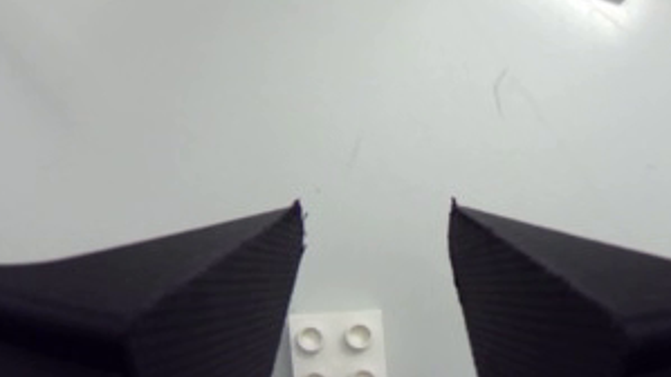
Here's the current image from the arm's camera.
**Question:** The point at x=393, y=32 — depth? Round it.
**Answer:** Around 8 in.

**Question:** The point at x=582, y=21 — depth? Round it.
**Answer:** Around 8 in.

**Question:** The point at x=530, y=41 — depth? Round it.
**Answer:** Around 8 in.

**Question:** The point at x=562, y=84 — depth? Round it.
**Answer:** Around 8 in.

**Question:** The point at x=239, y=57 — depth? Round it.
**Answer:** Around 8 in.

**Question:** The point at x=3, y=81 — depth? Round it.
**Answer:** Around 8 in.

